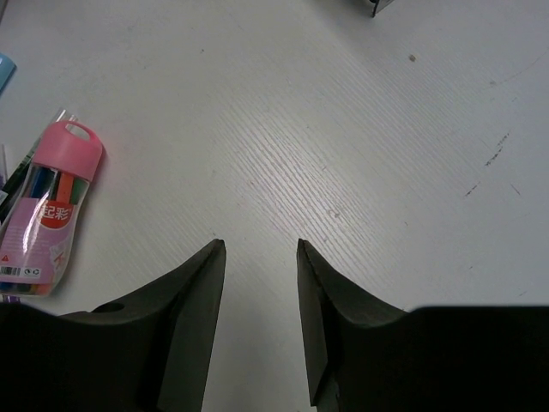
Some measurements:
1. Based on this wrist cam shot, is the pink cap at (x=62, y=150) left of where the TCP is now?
Yes
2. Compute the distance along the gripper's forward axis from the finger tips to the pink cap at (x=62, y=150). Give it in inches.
4.4 in
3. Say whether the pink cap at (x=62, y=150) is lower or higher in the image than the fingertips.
Higher
